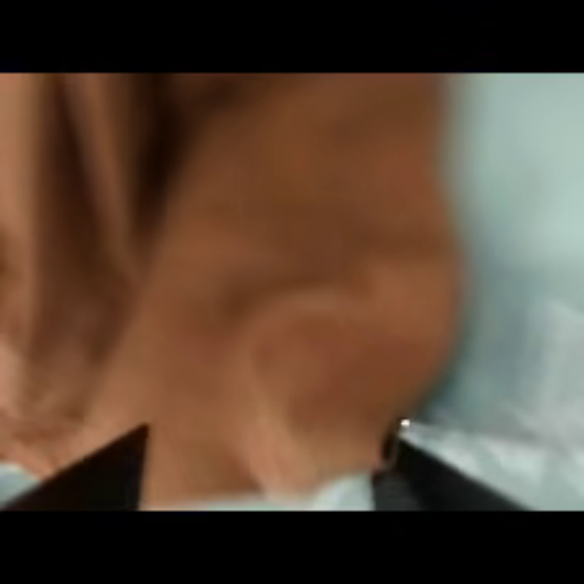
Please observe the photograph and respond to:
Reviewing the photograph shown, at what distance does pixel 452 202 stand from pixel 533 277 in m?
0.023

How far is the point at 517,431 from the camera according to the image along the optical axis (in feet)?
0.478

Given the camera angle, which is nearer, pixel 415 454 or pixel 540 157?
pixel 540 157

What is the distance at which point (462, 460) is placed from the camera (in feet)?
0.522

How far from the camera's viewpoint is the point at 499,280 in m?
0.132

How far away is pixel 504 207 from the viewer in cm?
12.3

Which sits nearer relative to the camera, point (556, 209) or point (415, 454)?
point (556, 209)

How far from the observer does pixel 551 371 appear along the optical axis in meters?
0.133

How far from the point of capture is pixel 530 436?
144 millimetres

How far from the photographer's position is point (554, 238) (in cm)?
11.9

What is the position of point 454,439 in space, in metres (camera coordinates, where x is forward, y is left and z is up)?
(0.158, -0.053, -0.030)

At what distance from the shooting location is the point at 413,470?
0.158 metres

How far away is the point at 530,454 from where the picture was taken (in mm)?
147

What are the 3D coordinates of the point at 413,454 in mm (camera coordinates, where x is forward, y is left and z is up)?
(165, -44, -36)

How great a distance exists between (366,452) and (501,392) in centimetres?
4.8

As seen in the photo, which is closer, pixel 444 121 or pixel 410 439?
pixel 444 121

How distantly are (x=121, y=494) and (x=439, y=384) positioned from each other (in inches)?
3.55

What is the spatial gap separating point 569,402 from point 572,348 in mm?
14

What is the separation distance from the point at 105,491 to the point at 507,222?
0.113m

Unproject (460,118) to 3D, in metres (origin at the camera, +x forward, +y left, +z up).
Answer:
(0.120, -0.041, 0.041)
